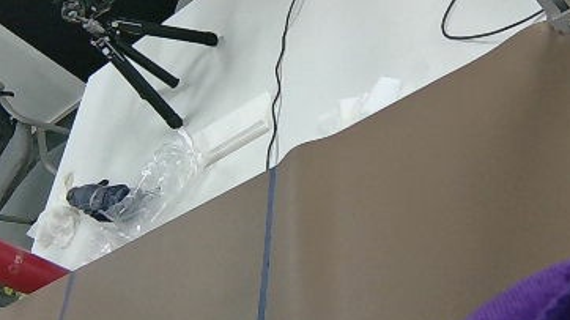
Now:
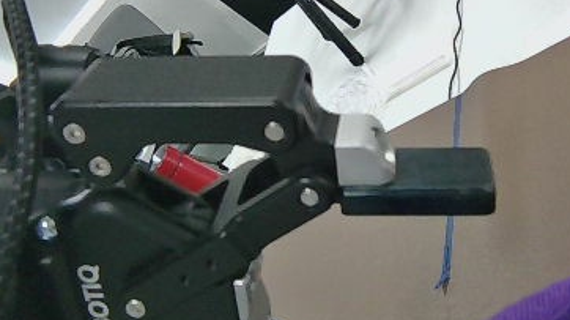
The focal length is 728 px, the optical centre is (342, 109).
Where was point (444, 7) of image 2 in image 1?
[264, 69]
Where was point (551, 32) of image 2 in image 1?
[365, 100]
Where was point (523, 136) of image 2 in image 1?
[334, 213]
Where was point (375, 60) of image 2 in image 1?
[193, 123]
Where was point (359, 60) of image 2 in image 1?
[177, 122]
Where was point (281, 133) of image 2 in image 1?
moved
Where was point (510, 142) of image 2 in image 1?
[322, 219]
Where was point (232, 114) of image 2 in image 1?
moved
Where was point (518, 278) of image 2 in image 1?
out of view
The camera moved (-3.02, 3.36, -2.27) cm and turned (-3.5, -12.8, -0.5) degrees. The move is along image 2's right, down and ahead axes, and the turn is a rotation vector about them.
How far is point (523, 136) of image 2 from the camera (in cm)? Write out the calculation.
Same point in image 1: (334, 213)
Lens distortion: small
With the camera's turn undone = (334, 213) rotated by (3.5, 12.8, 0.5) degrees = (498, 170)
Shift in y = 170 - 136 = 34 px
Pixels from centre = 170 - 109 = 61 px
Depth = (focal length * move down - pixels from centre * move ahead) / shift = (728 * 3.36 - 61 * (-2.27)) / 34 = (2446.08 - (-138.47)) / 34 = 2584.55 / 34 = 76.0 cm
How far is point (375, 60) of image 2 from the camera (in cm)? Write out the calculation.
Same point in image 1: (193, 123)
Lens distortion: small
With the camera's turn undone = (193, 123) rotated by (3.5, 12.8, 0.5) degrees = (358, 78)
Shift in y = 78 - 60 = 18 px
Pixels from centre = 78 - 109 = -31 px
Depth = (focal length * move down - pixels from centre * move ahead) / shift = (728 * 3.36 - (-31) * (-2.27)) / 18 = (2446.08 - 70.37) / 18 = 2375.71 / 18 = 132.0 cm
